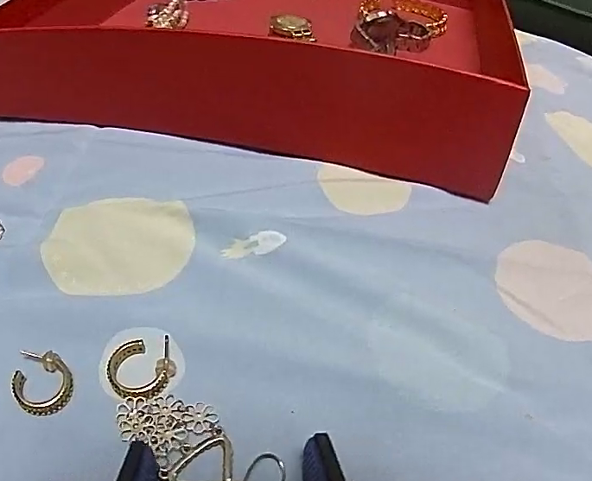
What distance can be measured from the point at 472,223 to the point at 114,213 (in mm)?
128

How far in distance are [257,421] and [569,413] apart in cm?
8.9

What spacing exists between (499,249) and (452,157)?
0.037 metres

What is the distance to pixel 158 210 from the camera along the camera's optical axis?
182mm

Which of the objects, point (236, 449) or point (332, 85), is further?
point (332, 85)

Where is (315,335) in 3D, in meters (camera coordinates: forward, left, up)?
(0.147, -0.005, -0.026)

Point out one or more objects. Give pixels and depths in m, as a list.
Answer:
- red tray (252, 101): 0.194 m
- silver flower drop earring (200, 446): 0.121 m

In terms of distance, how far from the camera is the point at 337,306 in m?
0.155

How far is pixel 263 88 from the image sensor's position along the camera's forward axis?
0.188 m

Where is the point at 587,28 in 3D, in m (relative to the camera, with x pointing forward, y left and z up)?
(0.730, -0.482, 0.360)

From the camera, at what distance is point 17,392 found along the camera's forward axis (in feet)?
0.417

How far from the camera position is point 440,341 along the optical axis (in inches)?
5.84

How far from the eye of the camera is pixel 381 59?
168 millimetres

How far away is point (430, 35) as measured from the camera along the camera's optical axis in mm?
291

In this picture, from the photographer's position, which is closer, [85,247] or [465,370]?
[465,370]

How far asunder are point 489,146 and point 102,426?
0.154m

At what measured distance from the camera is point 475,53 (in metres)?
0.296

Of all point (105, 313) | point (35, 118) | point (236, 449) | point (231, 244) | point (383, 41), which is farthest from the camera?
point (383, 41)
